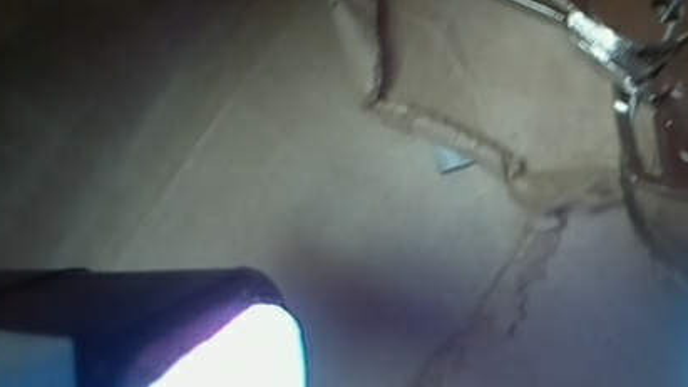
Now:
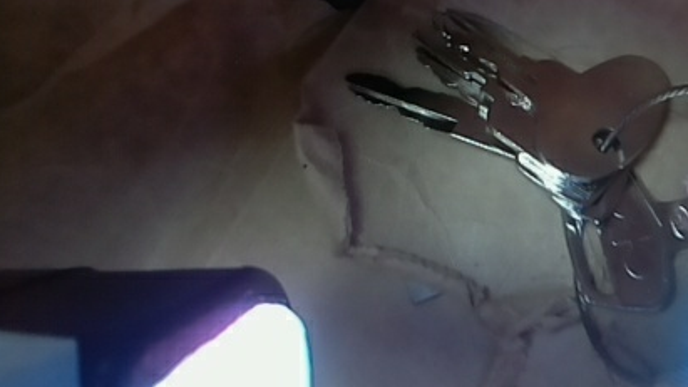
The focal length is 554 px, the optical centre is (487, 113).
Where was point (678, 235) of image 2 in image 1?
out of view
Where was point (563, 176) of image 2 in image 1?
[616, 45]
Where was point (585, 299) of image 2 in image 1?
[630, 180]
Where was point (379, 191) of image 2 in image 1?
[412, 48]
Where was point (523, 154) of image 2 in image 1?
[573, 17]
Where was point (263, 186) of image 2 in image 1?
[286, 35]
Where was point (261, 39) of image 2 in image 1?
out of view
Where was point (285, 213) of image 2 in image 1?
[307, 64]
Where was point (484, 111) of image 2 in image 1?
out of view
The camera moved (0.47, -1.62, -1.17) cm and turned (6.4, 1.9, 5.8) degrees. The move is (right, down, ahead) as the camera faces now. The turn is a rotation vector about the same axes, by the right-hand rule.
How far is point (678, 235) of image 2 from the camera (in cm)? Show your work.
In image 1: out of view, so can't triangulate
Depth by eye ≈ 11.1 cm
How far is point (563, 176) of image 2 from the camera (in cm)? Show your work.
In image 1: (616, 45)
Lens distortion: small
Without the rotation = (616, 45) rotated by (-6.4, -1.9, -5.8) degrees = (591, 96)
Shift in y = 96 − 176 = -80 px
Pixels from centre = 96 − 113 = -17 px
Depth = (focal length × move down − pixels from centre × move ahead) ÷ shift = (554 × (-1.62) − (-17) × (-1.17)) ÷ (-80) = (-897.48 − 19.89) ÷ (-80) = -917.37 ÷ (-80) = 11.5 cm
